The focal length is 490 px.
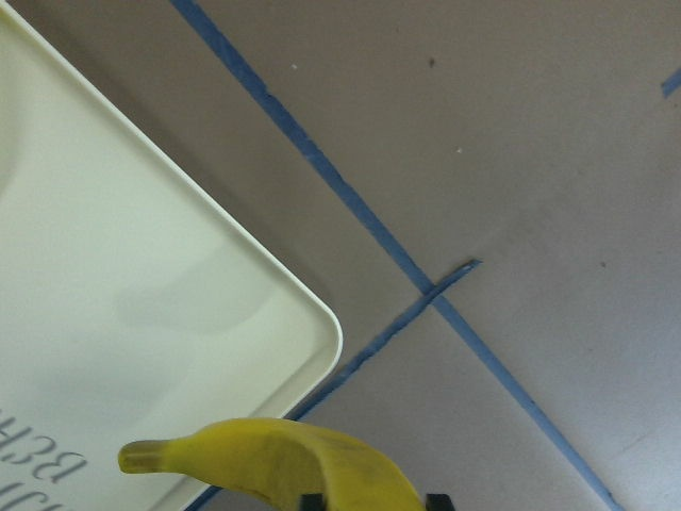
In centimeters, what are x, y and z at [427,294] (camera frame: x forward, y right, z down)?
(33.7, 5.9, 2.4)

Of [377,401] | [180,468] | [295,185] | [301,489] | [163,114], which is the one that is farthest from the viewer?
[377,401]

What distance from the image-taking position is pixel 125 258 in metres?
0.279

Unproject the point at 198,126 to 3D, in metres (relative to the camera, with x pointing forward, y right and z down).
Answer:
(0.267, -0.077, -0.071)

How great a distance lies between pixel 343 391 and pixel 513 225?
163 millimetres

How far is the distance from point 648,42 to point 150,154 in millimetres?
313

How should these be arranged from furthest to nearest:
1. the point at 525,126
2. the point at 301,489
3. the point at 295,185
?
the point at 525,126, the point at 295,185, the point at 301,489

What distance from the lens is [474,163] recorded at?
313mm

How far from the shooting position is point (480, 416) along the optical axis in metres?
0.385

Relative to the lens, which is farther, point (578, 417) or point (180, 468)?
point (578, 417)

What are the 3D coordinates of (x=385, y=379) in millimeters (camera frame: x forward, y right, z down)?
(352, 32, 86)

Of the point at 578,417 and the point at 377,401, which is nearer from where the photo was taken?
the point at 377,401

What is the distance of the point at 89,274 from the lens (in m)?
0.277

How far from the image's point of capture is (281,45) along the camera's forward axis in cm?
26.4

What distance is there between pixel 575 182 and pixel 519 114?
6.6cm

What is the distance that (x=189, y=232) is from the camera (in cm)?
28.2

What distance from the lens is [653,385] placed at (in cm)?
42.1

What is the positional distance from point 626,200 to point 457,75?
6.31 inches

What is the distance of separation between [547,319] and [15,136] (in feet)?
1.168

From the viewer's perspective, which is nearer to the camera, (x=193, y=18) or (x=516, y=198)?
(x=193, y=18)

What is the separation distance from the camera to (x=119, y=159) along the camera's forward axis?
0.856ft

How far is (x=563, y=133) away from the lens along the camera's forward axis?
1.052ft

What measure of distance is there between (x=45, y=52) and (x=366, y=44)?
0.162 meters
